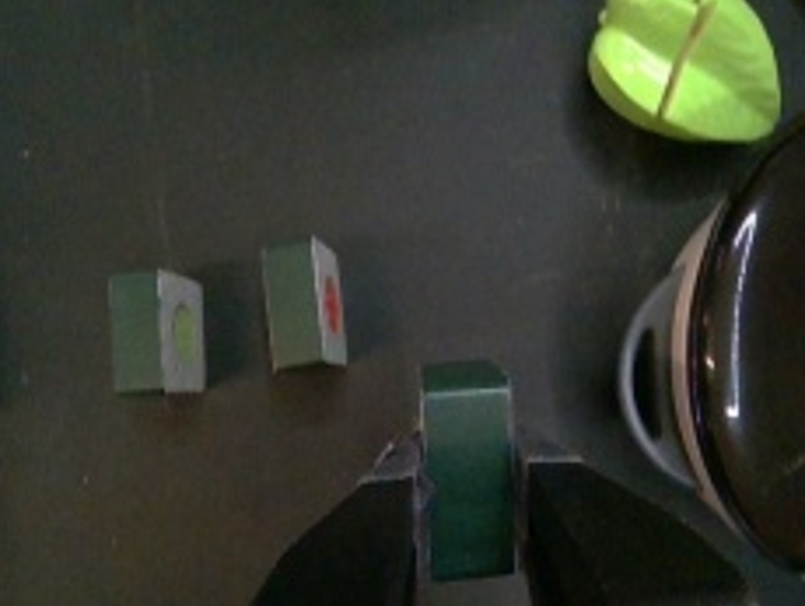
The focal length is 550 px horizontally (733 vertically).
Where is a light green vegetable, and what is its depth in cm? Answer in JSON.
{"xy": [677, 54], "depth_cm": 22.1}
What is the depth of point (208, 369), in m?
0.264
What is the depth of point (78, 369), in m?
0.267
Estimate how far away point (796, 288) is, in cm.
15.7
